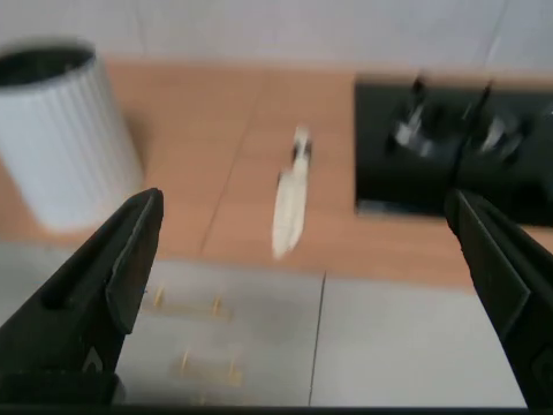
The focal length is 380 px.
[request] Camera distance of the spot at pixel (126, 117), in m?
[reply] 0.692 metres
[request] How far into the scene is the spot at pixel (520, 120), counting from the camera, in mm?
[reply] 671 millimetres
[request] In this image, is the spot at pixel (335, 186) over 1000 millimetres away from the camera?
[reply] no
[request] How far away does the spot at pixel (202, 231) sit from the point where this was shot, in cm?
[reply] 49.7 centimetres
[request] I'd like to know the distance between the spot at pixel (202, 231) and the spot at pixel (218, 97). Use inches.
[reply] 13.8 inches
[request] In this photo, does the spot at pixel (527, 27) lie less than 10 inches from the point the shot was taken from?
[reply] no
